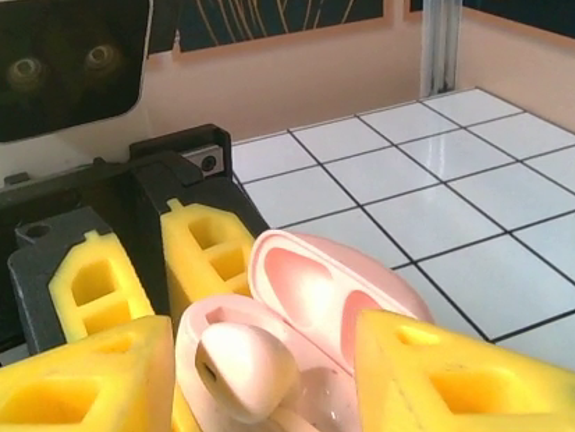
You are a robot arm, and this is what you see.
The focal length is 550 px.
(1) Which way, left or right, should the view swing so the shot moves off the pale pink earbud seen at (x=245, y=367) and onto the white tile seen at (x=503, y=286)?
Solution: right
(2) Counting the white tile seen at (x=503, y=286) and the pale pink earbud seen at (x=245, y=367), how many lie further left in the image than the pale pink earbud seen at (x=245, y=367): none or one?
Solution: none
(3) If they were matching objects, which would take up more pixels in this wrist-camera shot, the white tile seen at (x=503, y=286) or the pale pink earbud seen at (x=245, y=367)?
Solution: the pale pink earbud
